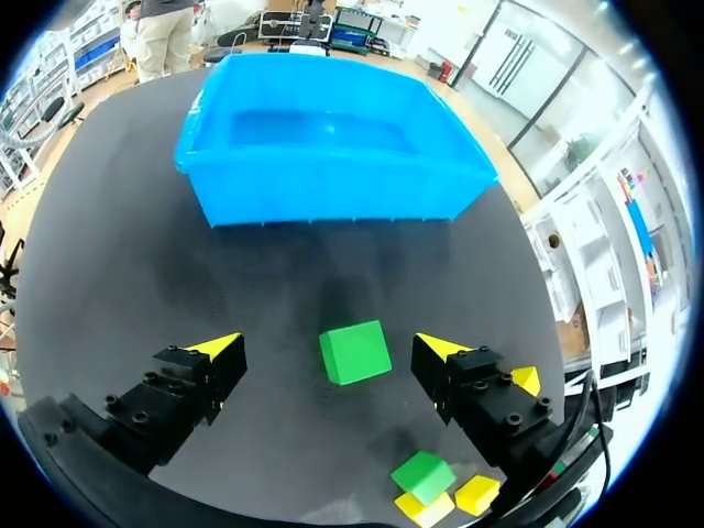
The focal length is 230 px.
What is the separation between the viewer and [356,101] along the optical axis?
8.98 inches

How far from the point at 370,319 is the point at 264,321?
67mm

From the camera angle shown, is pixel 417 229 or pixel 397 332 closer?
pixel 397 332

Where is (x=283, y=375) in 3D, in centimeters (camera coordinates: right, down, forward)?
(-3.2, 7.0, 12.2)

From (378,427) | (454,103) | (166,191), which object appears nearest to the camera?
(378,427)

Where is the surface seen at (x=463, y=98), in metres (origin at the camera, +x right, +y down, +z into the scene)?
(1.725, -2.179, 2.295)

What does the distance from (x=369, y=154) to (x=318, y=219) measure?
67 mm

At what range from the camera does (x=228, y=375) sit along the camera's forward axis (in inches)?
3.14

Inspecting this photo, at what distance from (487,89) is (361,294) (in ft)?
11.973

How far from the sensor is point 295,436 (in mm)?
107

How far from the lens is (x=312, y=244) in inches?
6.31

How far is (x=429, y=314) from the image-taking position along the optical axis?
0.158 m

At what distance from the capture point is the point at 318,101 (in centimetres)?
22.1

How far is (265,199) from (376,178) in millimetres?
68

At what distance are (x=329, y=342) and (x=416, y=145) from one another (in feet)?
0.770

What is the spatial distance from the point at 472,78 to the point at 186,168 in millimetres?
3886

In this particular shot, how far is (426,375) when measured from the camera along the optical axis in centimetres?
8.8

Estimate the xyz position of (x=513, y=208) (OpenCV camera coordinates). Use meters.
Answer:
(0.241, -0.067, 0.249)

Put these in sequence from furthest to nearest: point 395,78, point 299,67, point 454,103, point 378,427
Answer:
1. point 454,103
2. point 395,78
3. point 299,67
4. point 378,427

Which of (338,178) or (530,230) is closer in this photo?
(338,178)

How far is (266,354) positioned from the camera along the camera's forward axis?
124 millimetres

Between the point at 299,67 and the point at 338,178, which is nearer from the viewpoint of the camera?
the point at 338,178

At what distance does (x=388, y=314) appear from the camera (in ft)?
0.499
